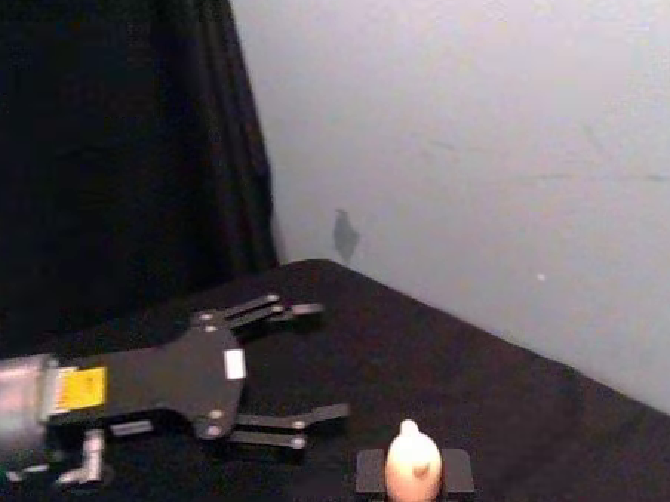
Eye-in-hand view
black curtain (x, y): (64, 122)
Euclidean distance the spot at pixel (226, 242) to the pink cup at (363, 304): Not found.
